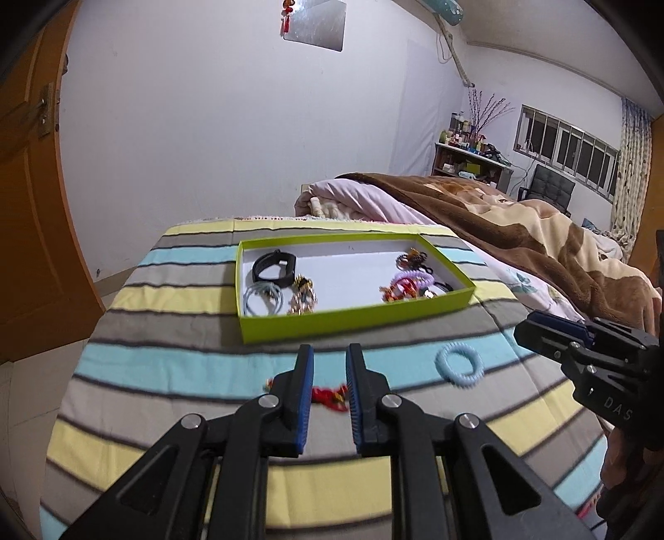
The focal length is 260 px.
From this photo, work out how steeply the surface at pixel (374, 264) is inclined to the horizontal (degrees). 2
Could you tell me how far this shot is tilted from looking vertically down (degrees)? 57
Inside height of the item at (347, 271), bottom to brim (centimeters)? 3
